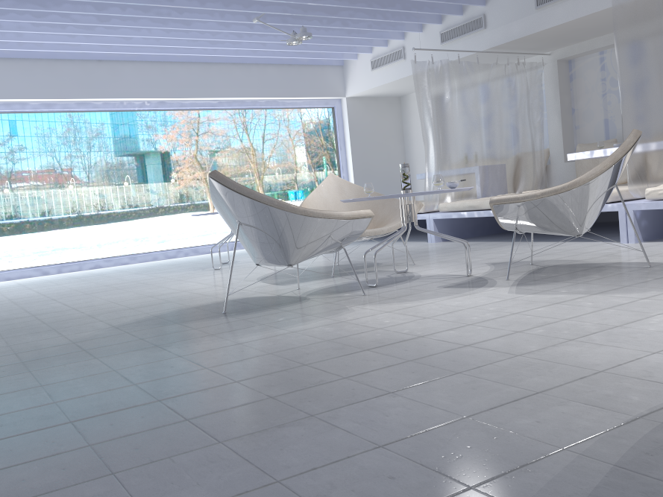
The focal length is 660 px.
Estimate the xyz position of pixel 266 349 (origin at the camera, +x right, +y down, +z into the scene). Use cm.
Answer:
(-25, 38, 250)

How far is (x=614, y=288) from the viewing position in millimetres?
3092

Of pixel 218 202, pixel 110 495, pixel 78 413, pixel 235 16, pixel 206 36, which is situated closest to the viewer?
pixel 110 495

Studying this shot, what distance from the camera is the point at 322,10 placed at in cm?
689

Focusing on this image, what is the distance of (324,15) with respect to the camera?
22.6ft

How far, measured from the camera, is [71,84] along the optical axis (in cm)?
759

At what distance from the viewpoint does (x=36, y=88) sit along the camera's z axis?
24.3ft

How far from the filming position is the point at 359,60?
9199mm

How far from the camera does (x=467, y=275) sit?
13.1 feet

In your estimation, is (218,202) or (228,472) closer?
(228,472)

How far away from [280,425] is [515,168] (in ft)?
21.1

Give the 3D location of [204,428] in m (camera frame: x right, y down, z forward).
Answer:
(-0.32, 0.45, 1.66)

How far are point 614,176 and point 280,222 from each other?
1.79 meters

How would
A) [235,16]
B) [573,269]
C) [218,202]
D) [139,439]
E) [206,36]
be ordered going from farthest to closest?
[206,36] → [235,16] → [573,269] → [218,202] → [139,439]

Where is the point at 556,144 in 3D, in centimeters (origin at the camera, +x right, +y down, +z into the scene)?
(264, -122, 782)

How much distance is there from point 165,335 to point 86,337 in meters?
0.46

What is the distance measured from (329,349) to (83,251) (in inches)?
308

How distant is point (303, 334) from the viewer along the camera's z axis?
2716 millimetres

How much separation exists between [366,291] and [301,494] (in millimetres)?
2571

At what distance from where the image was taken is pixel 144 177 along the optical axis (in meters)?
9.83

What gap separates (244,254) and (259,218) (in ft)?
14.7

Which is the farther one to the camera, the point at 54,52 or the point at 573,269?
the point at 54,52

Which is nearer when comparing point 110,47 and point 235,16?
point 235,16
